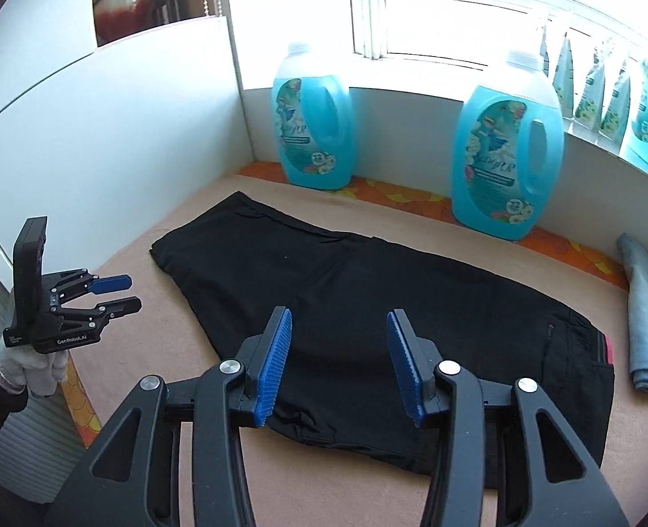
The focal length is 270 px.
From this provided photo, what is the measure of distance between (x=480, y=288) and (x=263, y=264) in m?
0.279

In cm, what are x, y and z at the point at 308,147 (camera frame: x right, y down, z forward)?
(-2.9, -20.7, 46.3)

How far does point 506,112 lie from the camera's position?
24.5cm

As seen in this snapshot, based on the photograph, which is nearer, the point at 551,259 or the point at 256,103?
the point at 551,259

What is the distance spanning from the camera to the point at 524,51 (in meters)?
0.187

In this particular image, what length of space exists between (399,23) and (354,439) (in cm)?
134.9

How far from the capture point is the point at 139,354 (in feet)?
0.913

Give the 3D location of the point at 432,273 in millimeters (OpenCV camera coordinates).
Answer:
(132, 13, 317)

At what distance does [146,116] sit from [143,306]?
36.0cm

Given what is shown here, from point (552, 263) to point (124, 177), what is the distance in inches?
30.05

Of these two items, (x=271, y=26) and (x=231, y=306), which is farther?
(x=271, y=26)

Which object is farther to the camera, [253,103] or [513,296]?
[253,103]

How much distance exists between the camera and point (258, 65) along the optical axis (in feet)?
1.782

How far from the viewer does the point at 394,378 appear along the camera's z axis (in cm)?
23.7

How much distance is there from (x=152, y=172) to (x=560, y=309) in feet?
2.391

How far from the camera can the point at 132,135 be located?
39.1 centimetres

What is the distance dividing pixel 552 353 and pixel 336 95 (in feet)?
1.595

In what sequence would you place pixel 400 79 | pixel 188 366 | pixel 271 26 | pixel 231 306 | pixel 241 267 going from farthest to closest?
pixel 271 26
pixel 400 79
pixel 241 267
pixel 231 306
pixel 188 366

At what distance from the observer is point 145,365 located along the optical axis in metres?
0.268

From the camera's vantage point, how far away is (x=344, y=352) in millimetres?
264

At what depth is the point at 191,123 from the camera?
1.609 feet

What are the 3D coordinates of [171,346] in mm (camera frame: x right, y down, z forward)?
(-186, 103, 288)

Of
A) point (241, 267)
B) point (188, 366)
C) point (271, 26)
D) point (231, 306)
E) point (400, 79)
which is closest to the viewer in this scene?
point (188, 366)
